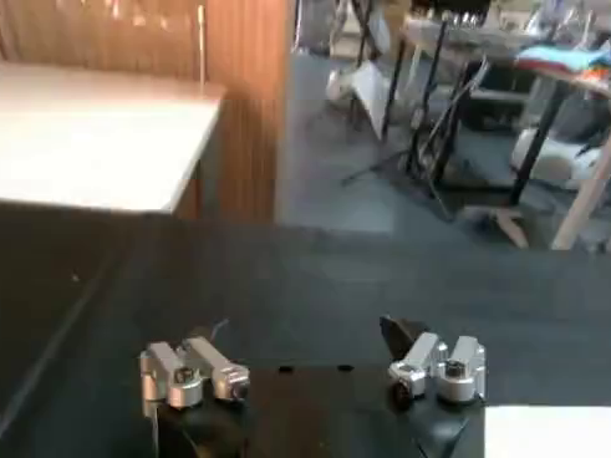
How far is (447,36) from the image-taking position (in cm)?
244.9

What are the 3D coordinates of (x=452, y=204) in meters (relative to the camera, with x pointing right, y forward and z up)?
(0.810, 2.309, 0.134)

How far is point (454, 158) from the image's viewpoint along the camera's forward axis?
3.011 metres

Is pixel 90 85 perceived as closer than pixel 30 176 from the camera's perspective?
No

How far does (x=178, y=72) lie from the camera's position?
0.989 metres

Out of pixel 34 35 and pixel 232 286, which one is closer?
pixel 232 286

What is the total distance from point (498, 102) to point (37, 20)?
368.2 centimetres

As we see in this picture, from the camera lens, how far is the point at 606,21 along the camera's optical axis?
7.923 feet

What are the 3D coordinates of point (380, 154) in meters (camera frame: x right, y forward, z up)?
(0.520, 2.905, 0.518)

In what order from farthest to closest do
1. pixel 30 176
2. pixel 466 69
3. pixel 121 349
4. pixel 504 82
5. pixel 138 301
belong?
pixel 504 82, pixel 466 69, pixel 30 176, pixel 138 301, pixel 121 349

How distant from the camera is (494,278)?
1.364 feet

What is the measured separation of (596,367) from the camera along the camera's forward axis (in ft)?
1.089

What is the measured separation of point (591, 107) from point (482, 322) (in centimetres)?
304.0

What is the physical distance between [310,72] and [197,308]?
4.936 meters

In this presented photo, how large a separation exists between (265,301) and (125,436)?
14.7 cm

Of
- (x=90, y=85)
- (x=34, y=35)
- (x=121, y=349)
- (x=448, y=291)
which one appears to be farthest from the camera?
(x=34, y=35)

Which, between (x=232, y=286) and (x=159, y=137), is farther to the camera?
(x=159, y=137)

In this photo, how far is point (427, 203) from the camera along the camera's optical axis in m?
2.323

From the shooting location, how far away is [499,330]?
35.4 cm

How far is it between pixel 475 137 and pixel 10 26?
329.8 centimetres

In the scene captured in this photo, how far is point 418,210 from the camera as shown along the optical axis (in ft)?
7.378

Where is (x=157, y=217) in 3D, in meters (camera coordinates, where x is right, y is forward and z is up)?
(-0.159, 0.433, 0.013)

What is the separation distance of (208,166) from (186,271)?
0.646 metres
